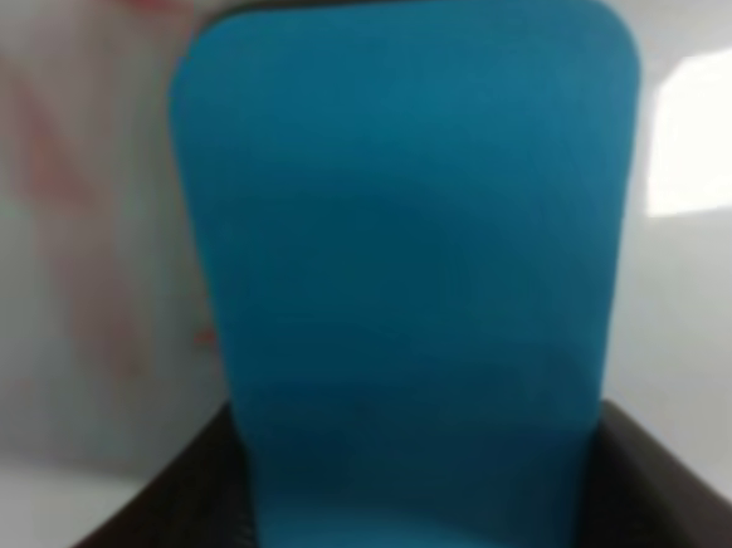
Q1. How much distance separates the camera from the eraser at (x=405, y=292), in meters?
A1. about 0.095 m

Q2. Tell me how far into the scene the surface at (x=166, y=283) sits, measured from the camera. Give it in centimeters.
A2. about 10.5 cm

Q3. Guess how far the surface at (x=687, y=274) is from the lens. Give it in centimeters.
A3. about 11.1 cm

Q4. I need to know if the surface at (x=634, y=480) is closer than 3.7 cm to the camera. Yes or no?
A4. no

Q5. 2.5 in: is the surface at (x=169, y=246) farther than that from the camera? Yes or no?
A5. yes

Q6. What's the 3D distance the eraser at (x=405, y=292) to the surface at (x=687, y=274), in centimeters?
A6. about 4.4 cm

